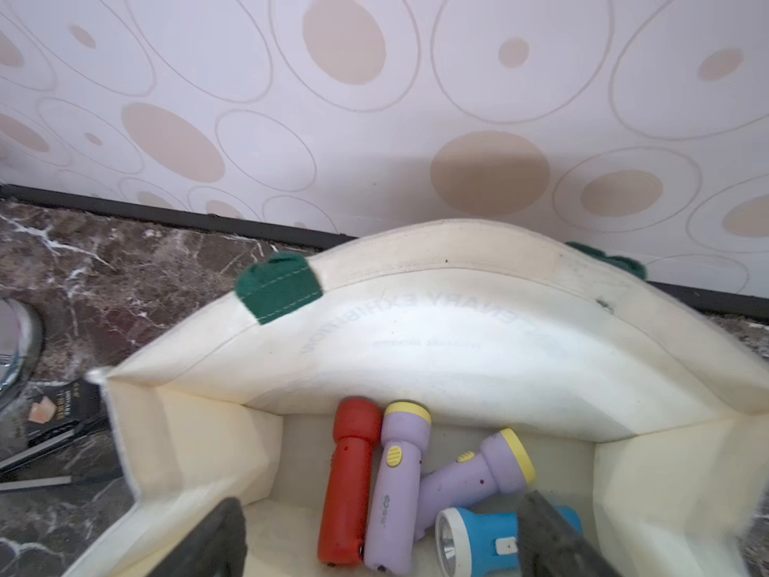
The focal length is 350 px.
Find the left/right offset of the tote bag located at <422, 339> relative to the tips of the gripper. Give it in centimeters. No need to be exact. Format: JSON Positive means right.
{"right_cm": 3}
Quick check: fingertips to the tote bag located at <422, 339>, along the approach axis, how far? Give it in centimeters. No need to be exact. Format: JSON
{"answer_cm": 16}
